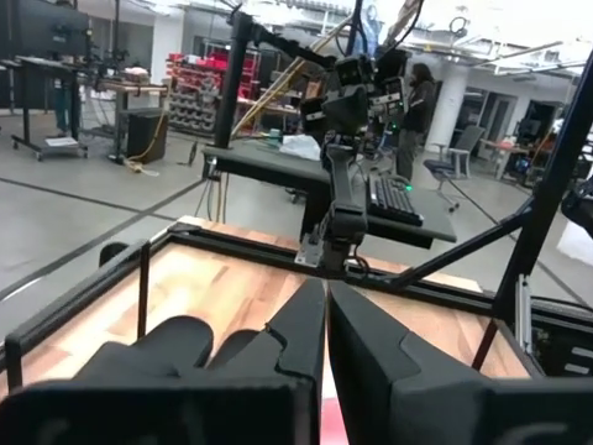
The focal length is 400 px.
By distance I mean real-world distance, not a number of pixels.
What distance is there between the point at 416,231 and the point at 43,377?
999mm

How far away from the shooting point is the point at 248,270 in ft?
2.933

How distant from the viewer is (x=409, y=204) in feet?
4.358

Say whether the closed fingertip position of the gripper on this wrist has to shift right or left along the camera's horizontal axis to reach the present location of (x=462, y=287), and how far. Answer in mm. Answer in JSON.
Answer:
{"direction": "right", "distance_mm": 395}

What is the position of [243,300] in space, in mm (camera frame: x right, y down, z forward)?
(-102, 152, 771)

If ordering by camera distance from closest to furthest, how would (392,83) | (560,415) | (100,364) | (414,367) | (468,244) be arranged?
1. (560,415)
2. (414,367)
3. (100,364)
4. (392,83)
5. (468,244)

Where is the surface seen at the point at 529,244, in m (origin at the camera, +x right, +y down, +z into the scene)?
(0.466, 0.043, 0.804)

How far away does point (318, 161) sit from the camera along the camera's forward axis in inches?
55.83

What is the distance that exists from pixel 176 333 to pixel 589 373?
89.3cm

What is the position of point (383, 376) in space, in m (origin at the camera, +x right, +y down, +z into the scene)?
(0.013, 0.023, 0.060)

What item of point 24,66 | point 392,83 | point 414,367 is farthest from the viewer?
point 24,66

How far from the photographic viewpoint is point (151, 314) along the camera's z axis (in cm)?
67.7

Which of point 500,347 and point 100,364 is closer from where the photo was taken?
point 100,364

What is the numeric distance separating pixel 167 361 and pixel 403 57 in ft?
1.828

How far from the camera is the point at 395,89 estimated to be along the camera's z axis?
597mm

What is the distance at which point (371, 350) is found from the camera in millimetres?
66

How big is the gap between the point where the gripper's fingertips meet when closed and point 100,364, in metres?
0.358

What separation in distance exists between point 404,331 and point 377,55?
2.186 feet

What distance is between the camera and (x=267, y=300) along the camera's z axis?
2.576 ft

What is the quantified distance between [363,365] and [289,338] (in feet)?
0.045

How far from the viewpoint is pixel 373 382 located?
65mm

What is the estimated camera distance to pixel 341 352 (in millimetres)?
84

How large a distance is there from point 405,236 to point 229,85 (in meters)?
0.711

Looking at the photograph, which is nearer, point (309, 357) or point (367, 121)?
point (309, 357)

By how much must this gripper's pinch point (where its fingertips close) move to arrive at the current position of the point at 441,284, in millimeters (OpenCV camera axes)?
(339, 129, 851)

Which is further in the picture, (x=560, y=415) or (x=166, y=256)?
(x=166, y=256)

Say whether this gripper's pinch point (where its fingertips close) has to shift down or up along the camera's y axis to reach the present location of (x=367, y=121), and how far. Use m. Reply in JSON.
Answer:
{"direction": "up", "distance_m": 0.175}
